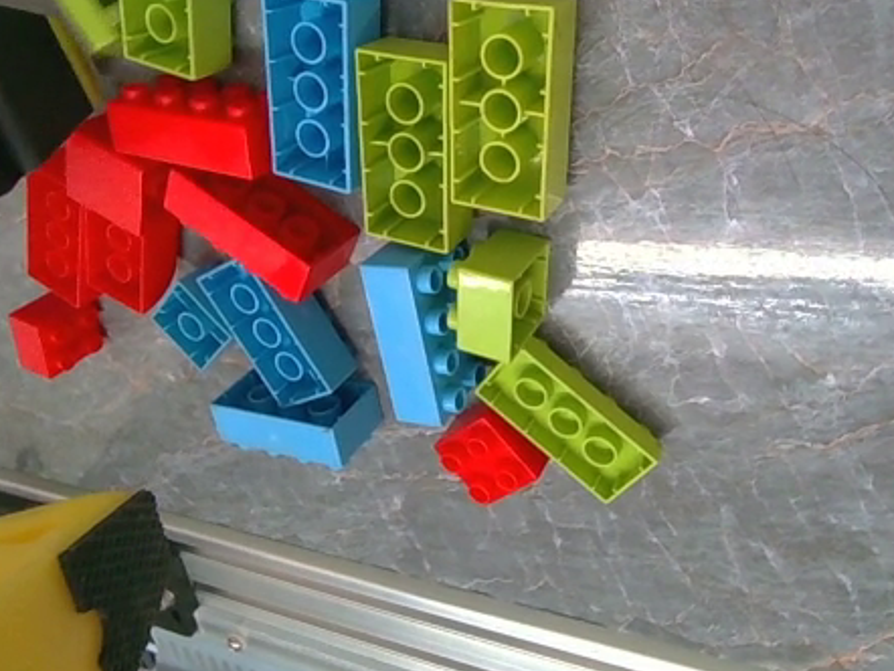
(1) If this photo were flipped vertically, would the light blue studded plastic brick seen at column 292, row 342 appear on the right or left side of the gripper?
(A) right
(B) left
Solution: B
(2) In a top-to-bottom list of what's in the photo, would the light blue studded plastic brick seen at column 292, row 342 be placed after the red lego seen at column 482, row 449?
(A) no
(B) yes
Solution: A
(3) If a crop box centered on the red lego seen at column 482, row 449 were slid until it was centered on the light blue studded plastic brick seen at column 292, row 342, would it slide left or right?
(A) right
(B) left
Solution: B
